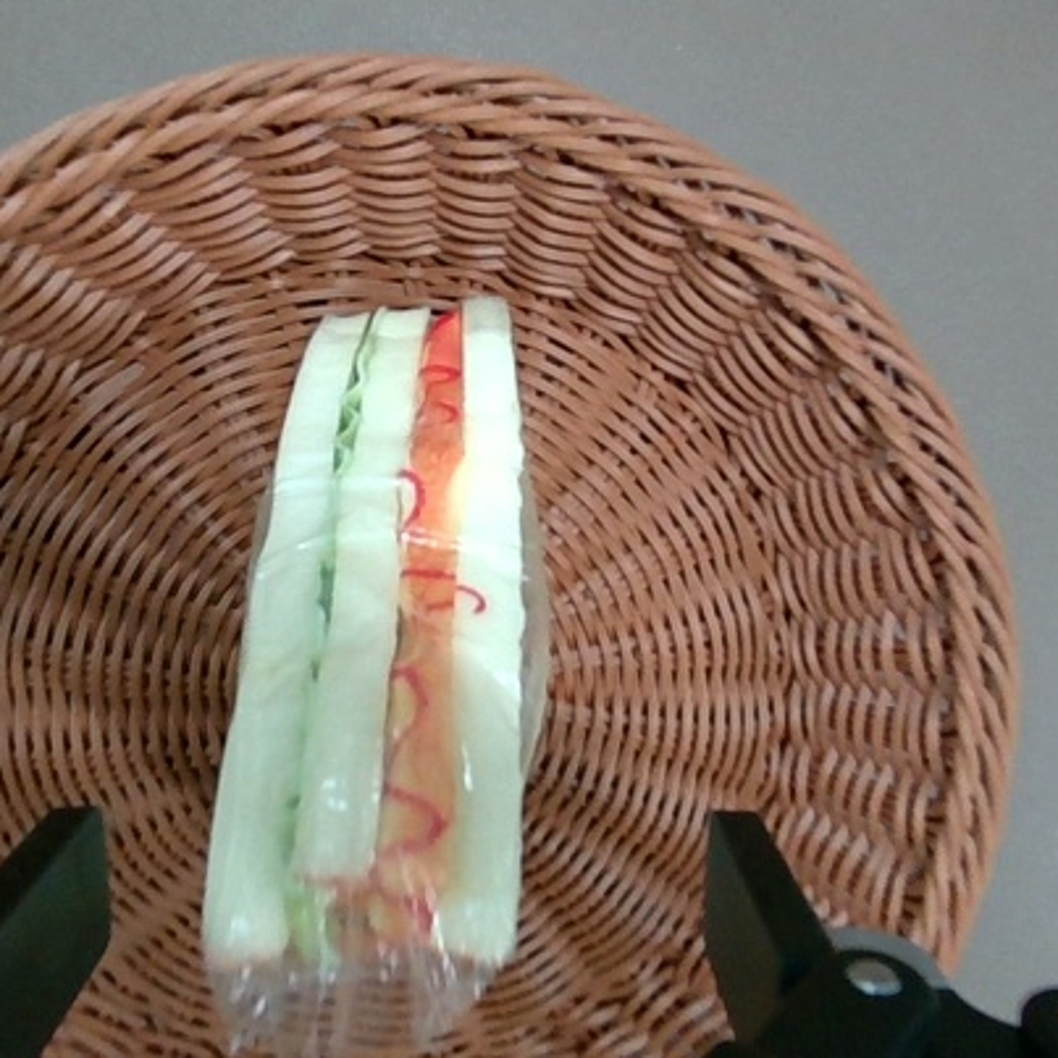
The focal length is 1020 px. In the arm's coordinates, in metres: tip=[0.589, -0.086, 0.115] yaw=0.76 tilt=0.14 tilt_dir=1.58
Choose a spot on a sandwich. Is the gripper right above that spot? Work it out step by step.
Sandwich: at (389, 720)
Spot straight below the gripper: (414, 825)
Offset right in the picture: about -0.004 m
Offset up in the picture: about 0.018 m
Picture right, in the arm's axes = (cos(yaw), sin(yaw)) = (cos(0.76), sin(0.76)) = (0.725, 0.689)
Picture up, in the arm's axes = (-sin(yaw), cos(yaw)) = (-0.689, 0.725)
Move = offset right * picture right + offset up * picture up = -0.004 * (0.725, 0.689) + 0.018 * (-0.689, 0.725) = (-0.015, 0.010) m
New position = tip + move = (0.589, -0.086) + (-0.015, 0.010) = (0.574, -0.076) m
Length of the move = sqrt((-0.015)^2 + 0.010^2) = 0.018 m
Lined up (within 0.02 m)? 0.018 < 0.02, so yes
